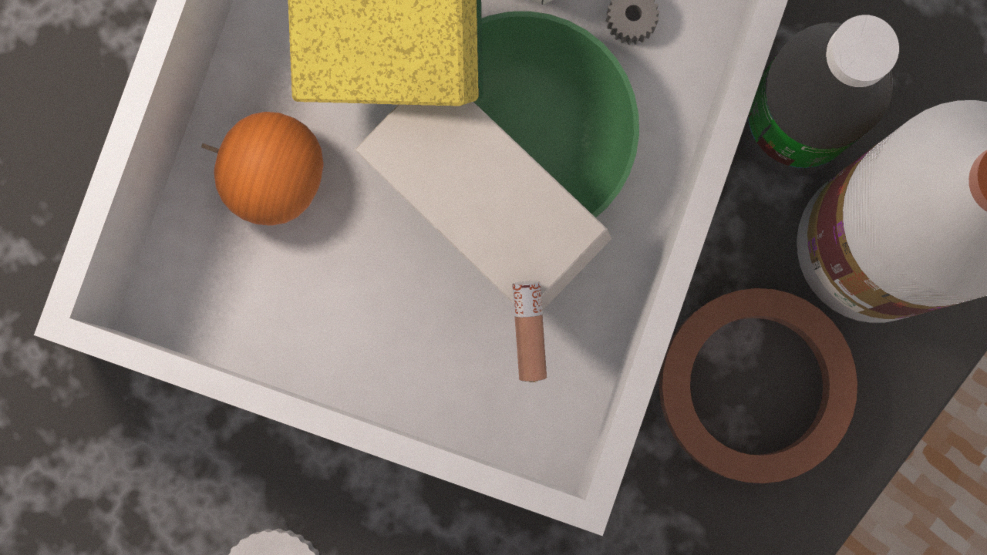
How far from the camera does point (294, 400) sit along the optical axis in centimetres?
102.8

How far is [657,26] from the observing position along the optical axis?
3.803ft

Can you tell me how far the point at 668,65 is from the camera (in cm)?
115.8

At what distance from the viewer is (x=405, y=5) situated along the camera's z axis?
1.049 m

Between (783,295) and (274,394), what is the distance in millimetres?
289

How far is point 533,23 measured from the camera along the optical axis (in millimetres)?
1131

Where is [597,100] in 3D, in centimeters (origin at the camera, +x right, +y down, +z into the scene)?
(5.7, -9.8, 114.4)

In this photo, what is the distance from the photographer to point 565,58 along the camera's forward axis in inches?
45.03

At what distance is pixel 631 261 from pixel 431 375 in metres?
0.128

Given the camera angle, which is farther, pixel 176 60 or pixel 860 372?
pixel 860 372

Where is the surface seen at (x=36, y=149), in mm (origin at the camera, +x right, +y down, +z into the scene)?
(-256, -72, 1158)

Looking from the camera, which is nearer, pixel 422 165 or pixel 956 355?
pixel 422 165

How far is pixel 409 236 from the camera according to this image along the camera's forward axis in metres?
1.151

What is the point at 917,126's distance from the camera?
0.915 meters

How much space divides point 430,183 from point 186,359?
0.516ft

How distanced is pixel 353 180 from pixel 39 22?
0.199m

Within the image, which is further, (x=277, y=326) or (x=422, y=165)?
(x=277, y=326)
